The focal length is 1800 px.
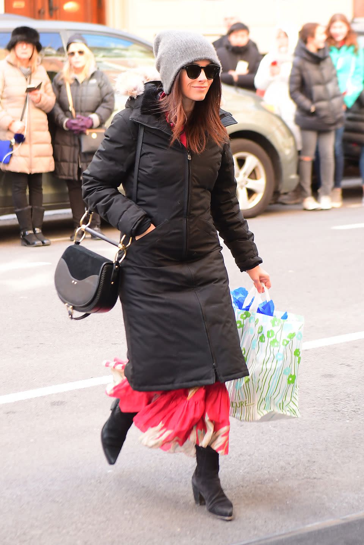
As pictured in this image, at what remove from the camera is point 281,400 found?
668 cm

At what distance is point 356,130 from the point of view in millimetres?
21109

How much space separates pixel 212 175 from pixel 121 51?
11514 mm

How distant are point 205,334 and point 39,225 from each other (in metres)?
10.4

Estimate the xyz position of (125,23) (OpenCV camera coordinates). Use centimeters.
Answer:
(-103, -452, 3253)

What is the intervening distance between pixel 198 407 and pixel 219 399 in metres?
0.13

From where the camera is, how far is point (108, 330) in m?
11.1

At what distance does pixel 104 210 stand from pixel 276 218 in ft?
42.5

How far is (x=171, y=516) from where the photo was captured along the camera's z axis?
645 centimetres

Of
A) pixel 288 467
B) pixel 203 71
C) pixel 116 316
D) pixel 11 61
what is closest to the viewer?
pixel 203 71

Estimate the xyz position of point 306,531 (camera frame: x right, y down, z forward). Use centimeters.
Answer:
(42, 87, 601)

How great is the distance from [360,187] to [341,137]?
3169 mm

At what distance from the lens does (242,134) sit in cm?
1884

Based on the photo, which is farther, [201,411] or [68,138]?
[68,138]

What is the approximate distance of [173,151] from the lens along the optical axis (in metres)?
6.24

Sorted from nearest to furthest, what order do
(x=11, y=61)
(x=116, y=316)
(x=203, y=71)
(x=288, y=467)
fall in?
(x=203, y=71)
(x=288, y=467)
(x=116, y=316)
(x=11, y=61)

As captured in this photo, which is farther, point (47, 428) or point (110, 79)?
point (110, 79)

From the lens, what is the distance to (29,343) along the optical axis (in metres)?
10.6

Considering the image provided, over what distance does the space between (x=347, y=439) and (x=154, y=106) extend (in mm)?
2191

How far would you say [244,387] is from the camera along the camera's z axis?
671 cm

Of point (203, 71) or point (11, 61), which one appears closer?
point (203, 71)

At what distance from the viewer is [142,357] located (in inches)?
250

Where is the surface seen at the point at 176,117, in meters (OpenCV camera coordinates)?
(-0.02, -0.53, 6.14)
